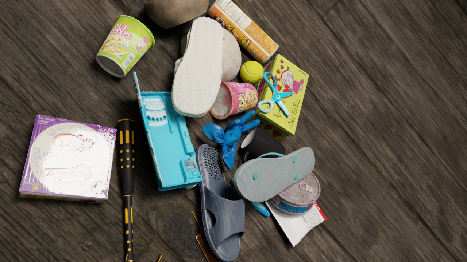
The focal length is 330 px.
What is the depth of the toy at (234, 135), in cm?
80.7
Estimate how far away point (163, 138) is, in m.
0.659
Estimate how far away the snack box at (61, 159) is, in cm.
62.7
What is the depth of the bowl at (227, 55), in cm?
88.6
